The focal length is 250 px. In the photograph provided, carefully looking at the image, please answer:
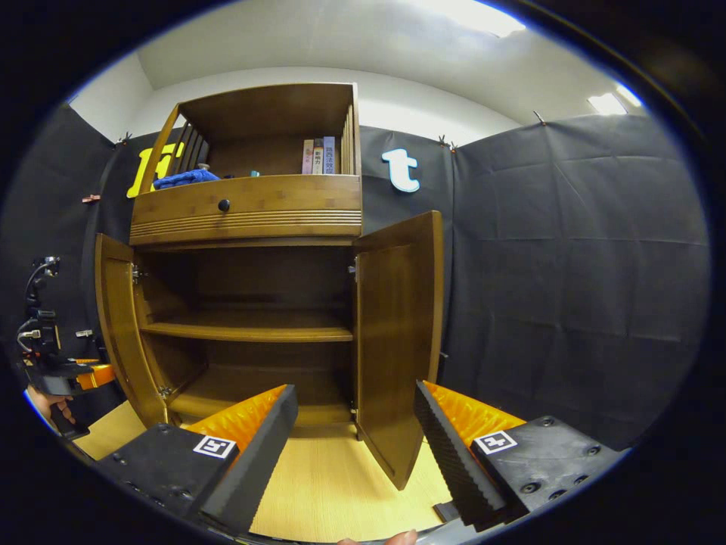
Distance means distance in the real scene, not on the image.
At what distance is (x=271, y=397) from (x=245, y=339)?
0.400 m

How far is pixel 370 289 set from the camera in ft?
1.306

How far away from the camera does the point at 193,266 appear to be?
713mm

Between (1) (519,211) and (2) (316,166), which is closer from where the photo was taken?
(2) (316,166)

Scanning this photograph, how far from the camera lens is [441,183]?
1.220m

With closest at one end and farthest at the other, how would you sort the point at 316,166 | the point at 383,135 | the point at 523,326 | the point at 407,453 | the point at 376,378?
the point at 407,453
the point at 376,378
the point at 316,166
the point at 523,326
the point at 383,135

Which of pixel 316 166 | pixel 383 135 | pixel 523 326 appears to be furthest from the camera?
pixel 383 135

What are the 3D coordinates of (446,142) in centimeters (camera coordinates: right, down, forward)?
(53.1, -92.0, 125.1)

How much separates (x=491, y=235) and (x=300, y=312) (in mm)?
923

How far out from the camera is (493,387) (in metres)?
0.909

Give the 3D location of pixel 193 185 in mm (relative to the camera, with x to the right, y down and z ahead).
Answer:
(-366, -222, 404)

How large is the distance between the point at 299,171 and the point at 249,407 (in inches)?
34.67

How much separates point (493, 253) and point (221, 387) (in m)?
1.254

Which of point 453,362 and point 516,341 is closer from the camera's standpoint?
point 516,341

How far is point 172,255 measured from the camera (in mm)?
571

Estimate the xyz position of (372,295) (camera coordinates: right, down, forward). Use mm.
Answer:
(16, 43, 395)

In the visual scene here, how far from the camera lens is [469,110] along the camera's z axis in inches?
53.78

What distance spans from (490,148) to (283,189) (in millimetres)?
1139

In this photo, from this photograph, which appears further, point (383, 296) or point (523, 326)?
point (523, 326)

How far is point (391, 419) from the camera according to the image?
31.3cm

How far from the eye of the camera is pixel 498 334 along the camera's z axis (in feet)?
3.111

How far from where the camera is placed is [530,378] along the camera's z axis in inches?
29.39

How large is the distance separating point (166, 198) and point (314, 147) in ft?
1.608
